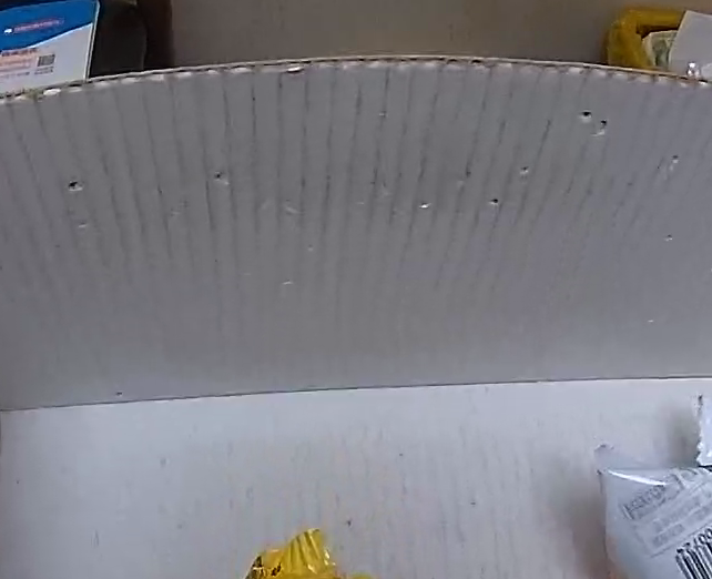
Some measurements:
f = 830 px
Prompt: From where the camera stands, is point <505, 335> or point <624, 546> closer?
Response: point <624, 546>

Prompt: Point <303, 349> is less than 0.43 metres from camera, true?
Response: yes

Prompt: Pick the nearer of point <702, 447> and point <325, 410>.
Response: point <702, 447>

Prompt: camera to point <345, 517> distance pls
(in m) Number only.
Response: 0.195

